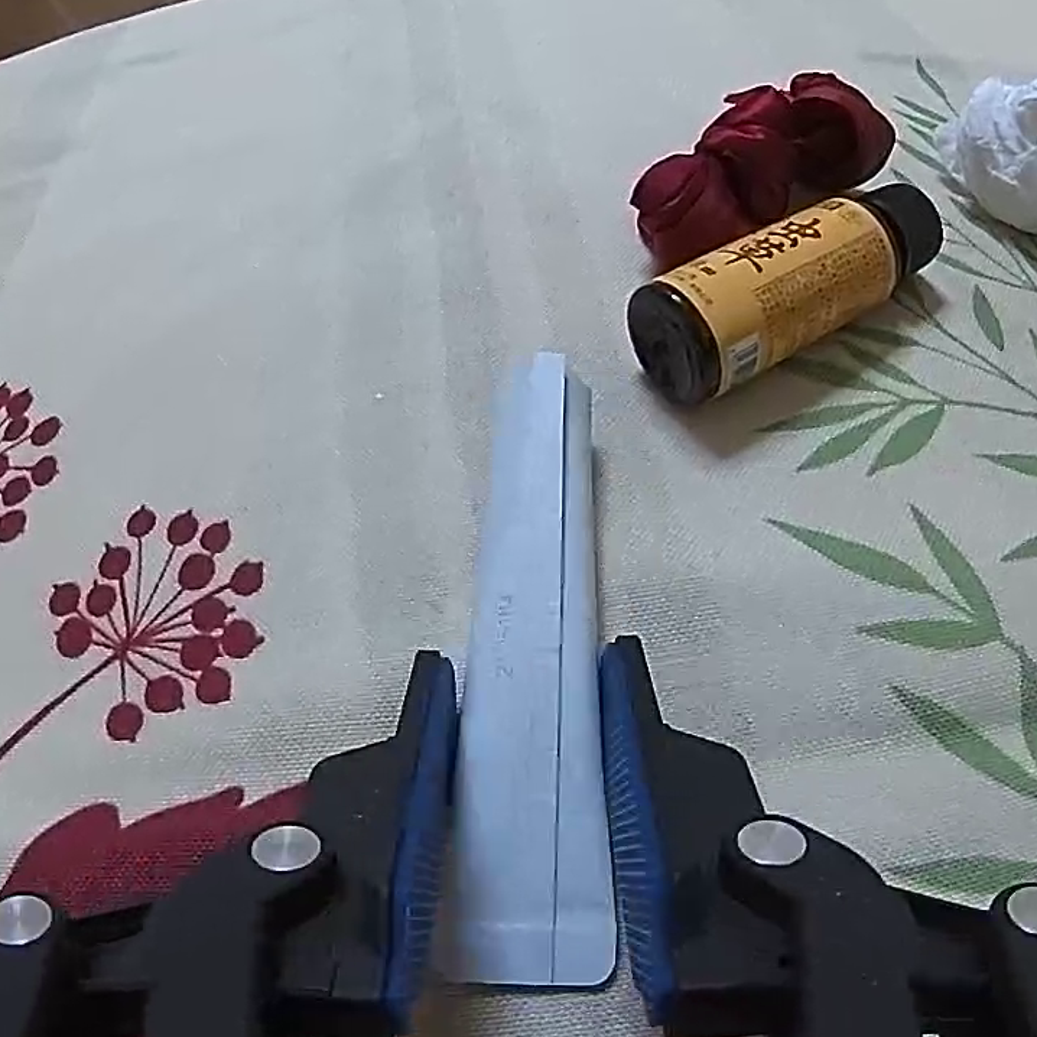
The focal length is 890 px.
**Question:** Which direction, right or left, would you tug the yellow bottle at pixel (782, 292) to get it nearer the middle of the image?
**Answer:** left

**Question:** Told to pick the object farther right in the photo, which should the robot choose: the yellow bottle at pixel (782, 292) or the pale blue packet at pixel (536, 644)?
**Answer:** the yellow bottle

